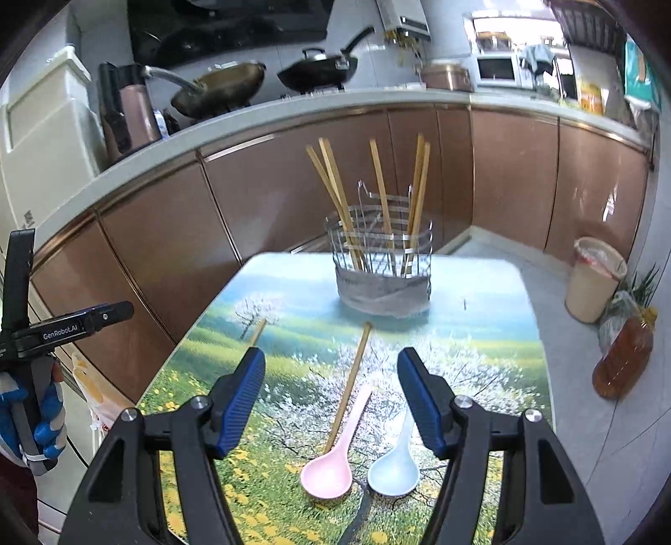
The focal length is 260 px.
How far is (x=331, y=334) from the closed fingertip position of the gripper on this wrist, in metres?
0.251

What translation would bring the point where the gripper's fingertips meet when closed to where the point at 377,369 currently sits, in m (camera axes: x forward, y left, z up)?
(0.183, -0.056, -0.074)

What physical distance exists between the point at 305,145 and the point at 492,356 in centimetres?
58.9

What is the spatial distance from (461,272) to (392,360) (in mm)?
224

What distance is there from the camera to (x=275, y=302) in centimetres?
46.0

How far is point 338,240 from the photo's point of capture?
14.36 inches

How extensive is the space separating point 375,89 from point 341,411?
0.788 meters

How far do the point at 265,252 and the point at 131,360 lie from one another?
1.554 ft

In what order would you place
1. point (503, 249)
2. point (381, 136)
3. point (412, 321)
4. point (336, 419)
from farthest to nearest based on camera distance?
point (503, 249), point (381, 136), point (412, 321), point (336, 419)

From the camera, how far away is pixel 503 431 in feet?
0.198

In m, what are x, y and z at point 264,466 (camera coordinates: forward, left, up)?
(0.229, 0.077, -0.208)

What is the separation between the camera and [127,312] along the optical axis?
18.7 centimetres

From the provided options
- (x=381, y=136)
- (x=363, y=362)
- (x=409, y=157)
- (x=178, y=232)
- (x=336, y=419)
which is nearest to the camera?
(x=336, y=419)

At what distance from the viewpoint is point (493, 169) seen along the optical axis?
0.963m

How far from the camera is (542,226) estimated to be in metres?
0.880

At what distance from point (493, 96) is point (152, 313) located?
1.465 m

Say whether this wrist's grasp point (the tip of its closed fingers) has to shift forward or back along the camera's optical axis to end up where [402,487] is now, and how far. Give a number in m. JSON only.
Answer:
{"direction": "forward", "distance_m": 0.041}

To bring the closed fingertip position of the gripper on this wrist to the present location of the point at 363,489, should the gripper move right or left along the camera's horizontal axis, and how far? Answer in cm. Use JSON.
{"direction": "right", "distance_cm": 3.0}

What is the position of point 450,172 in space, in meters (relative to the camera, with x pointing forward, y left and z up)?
(0.952, -0.509, 0.472)

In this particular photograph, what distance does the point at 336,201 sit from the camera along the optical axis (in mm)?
326

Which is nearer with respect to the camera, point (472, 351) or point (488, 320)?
point (472, 351)

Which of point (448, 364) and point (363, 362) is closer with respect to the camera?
point (448, 364)

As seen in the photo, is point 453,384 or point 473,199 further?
point 473,199

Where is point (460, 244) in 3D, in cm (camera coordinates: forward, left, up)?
(124.3, -68.5, 20.5)

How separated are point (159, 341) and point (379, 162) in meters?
0.634

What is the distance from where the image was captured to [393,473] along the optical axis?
0.192m

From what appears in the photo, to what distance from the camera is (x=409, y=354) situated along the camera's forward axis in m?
0.107
